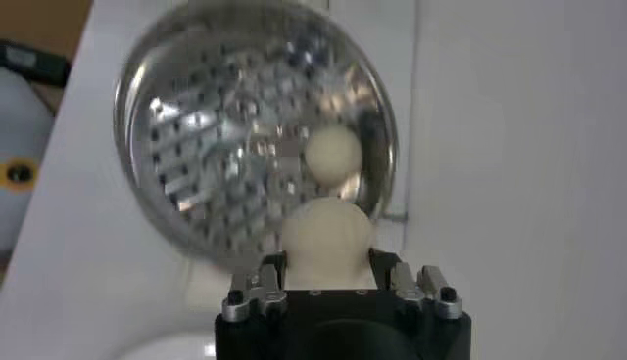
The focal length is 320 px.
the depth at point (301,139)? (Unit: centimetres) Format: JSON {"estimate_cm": 41.3}
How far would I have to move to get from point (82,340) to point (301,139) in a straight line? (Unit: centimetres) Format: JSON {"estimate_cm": 38.0}
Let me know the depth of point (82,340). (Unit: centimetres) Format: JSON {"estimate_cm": 40.8}
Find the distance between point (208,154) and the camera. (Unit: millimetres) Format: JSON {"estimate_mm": 366}
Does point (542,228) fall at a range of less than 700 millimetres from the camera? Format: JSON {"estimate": true}
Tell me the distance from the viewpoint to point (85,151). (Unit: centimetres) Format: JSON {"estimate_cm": 44.1}
